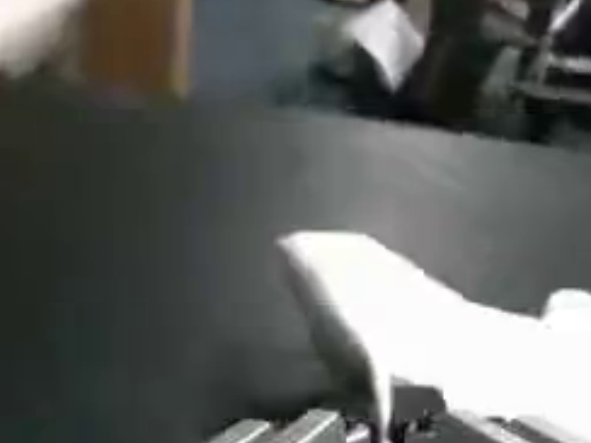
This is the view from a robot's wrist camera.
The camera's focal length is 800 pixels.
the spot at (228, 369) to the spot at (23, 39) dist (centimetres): 58
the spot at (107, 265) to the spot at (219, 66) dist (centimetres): 371
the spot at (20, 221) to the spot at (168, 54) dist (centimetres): 69
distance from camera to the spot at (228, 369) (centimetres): 30
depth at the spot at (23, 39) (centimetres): 78
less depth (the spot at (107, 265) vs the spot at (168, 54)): spot at (107, 265)
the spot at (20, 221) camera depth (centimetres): 38
